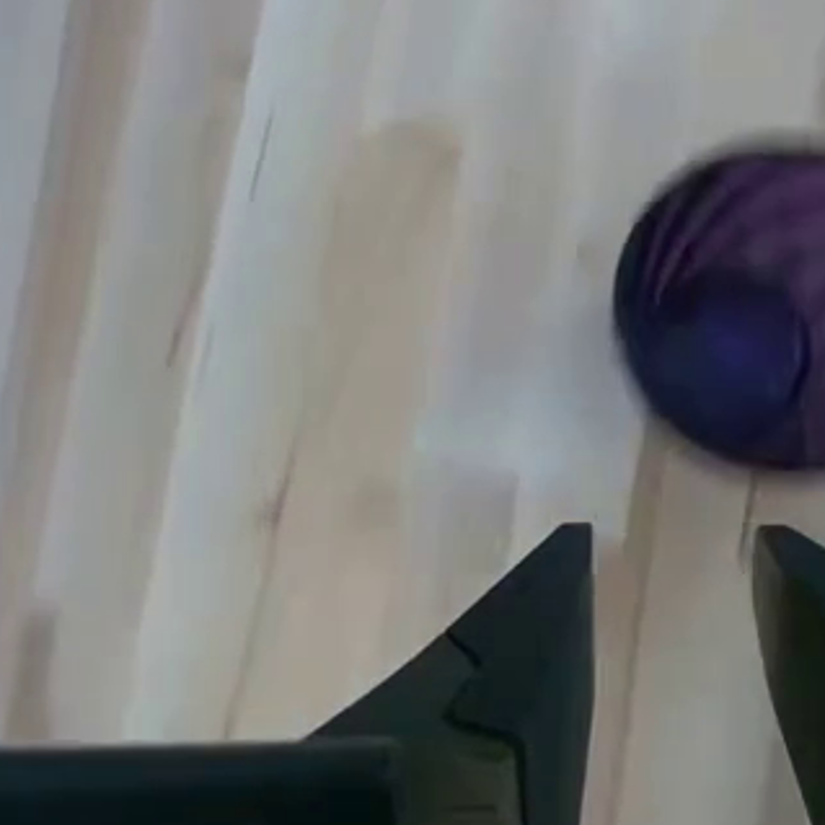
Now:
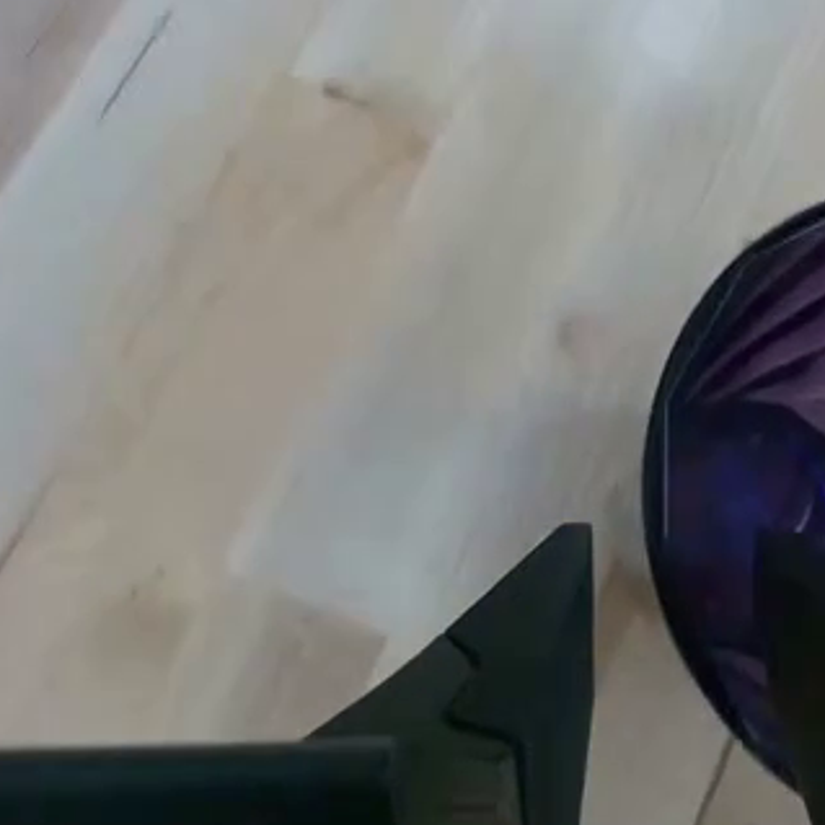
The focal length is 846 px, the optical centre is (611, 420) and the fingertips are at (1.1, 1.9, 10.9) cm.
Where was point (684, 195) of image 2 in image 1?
[641, 142]
